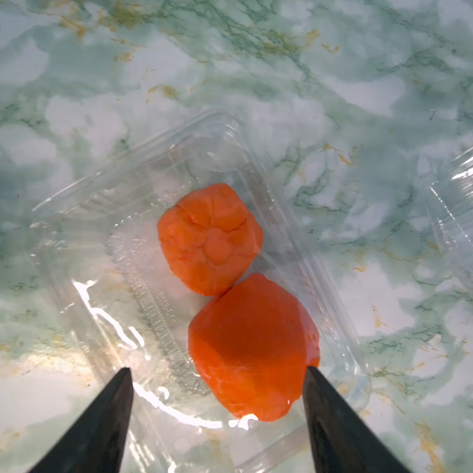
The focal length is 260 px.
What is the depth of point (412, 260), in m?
0.22
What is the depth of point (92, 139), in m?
0.20
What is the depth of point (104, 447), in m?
0.08
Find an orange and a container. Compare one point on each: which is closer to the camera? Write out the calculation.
Orange: pixel (252, 332), depth ≈ 13.9 cm
Container: pixel (126, 306), depth ≈ 19.9 cm
Compare the depths: 13.9 < 19.9
Closer: orange
